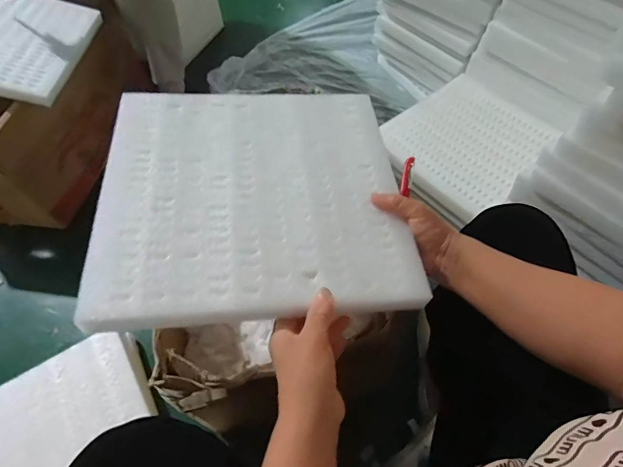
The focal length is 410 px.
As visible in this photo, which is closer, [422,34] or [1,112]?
[1,112]

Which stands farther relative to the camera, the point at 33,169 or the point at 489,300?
the point at 33,169

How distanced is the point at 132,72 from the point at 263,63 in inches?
18.16

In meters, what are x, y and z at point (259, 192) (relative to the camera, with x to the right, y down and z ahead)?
(-0.061, -0.048, 0.478)

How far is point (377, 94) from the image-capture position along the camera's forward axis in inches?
51.61

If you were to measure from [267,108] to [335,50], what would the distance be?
1004 millimetres

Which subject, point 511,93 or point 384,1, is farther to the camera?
point 384,1

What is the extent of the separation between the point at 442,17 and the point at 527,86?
0.282m

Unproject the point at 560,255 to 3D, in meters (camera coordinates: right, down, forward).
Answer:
(0.318, 0.028, 0.520)

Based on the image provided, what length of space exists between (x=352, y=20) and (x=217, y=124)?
47.01 inches

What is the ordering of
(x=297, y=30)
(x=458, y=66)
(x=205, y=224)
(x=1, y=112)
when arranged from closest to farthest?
(x=205, y=224) → (x=1, y=112) → (x=458, y=66) → (x=297, y=30)

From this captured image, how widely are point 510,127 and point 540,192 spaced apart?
1.280ft

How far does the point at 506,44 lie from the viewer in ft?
3.124

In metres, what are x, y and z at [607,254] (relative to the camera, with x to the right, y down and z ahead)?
(0.427, 0.030, 0.589)

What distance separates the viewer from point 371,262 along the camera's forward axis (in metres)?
0.438

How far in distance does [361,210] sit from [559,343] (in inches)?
9.63

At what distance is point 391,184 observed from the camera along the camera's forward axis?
0.512m

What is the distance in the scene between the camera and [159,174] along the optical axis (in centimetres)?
47.6

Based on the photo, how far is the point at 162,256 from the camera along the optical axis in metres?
0.416

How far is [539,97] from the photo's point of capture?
958 mm

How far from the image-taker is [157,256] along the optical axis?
0.415 metres

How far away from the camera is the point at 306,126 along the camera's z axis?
0.556m

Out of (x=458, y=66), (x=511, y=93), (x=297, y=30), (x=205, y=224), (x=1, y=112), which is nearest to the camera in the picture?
(x=205, y=224)
